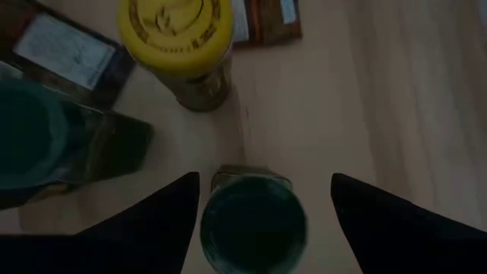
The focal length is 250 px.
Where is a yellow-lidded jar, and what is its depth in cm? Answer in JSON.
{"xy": [175, 30], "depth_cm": 10.2}
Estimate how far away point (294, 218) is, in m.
0.080
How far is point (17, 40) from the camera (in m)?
0.190
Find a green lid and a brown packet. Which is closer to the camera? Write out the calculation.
Green lid: pixel (33, 118), depth ~ 9.9 cm
Brown packet: pixel (268, 19), depth ~ 20.4 cm
Compare the depths: 9.9 < 20.4
Closer to the camera: green lid
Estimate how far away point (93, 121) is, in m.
0.121
